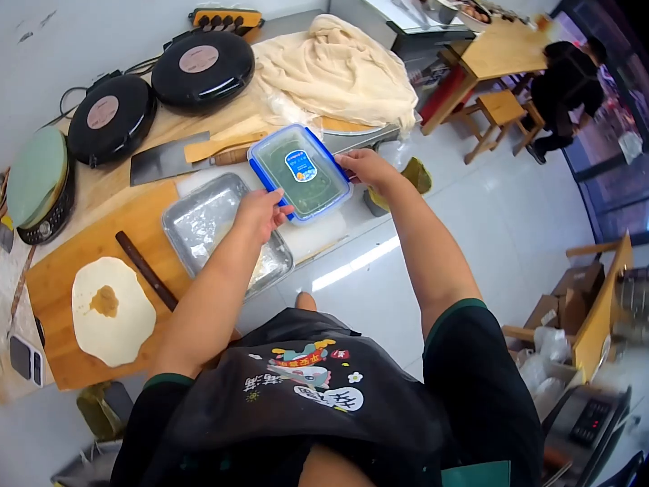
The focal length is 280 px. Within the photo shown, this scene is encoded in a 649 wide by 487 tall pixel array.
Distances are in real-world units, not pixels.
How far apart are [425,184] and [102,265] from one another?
1.335 metres

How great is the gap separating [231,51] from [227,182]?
1.157ft

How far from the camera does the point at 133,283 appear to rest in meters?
0.499

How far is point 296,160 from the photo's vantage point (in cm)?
54.2

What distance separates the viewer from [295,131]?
0.572 meters

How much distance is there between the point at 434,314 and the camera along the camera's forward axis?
0.353 meters

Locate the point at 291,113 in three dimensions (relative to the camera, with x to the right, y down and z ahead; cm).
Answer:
(-7.3, -33.4, 65.3)

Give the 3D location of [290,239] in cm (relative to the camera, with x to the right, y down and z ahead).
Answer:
(-6.7, -0.8, 55.3)

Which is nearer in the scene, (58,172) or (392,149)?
(58,172)

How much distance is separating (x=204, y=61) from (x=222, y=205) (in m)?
0.386

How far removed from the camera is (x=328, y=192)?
1.959 feet

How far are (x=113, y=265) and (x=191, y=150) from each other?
0.332 metres

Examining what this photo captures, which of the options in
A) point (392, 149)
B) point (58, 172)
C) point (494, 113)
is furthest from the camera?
point (494, 113)

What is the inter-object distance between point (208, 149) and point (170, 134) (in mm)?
125

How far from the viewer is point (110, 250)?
0.507m

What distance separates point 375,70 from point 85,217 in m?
0.924

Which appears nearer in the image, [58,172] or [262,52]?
[58,172]

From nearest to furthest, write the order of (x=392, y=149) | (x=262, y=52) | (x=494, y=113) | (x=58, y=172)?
(x=58, y=172), (x=262, y=52), (x=392, y=149), (x=494, y=113)

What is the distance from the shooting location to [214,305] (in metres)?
0.329

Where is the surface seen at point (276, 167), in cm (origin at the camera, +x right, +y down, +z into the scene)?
(-10.1, -16.7, 58.3)

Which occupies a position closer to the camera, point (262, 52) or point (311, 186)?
point (311, 186)

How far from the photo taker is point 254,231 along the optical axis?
41.5 centimetres

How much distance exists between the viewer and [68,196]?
0.475 m
